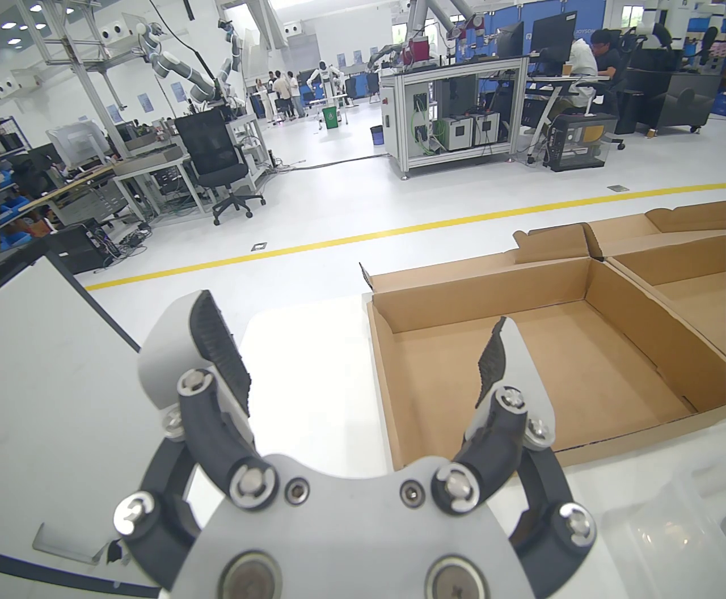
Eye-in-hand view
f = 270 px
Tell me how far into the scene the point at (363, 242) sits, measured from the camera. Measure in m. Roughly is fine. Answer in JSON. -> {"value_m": 2.0}
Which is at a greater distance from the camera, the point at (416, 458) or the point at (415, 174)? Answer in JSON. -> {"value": "point at (415, 174)"}
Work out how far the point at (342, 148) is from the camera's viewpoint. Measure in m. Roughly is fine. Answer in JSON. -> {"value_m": 4.3}
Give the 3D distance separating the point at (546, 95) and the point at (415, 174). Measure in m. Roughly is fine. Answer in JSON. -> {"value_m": 1.4}
